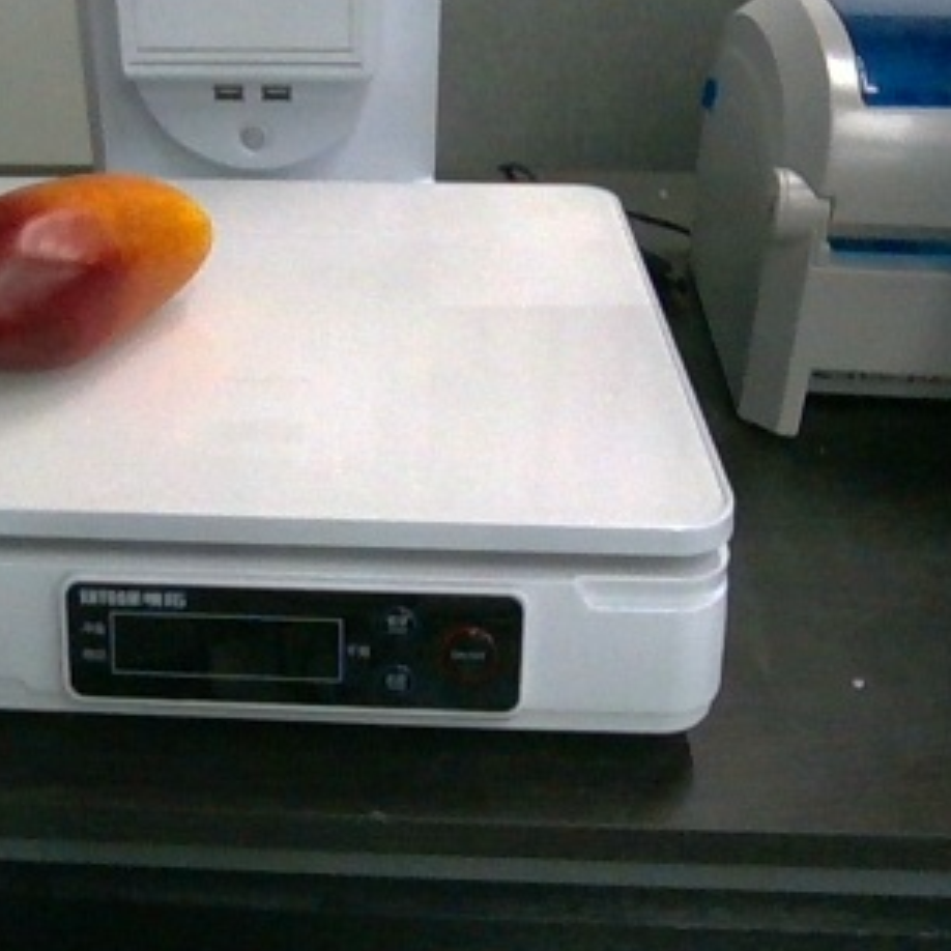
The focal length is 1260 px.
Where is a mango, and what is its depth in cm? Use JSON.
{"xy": [51, 268], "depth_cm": 40.0}
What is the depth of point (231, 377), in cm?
42.6
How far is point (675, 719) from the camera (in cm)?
37.8
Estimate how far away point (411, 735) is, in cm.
40.3
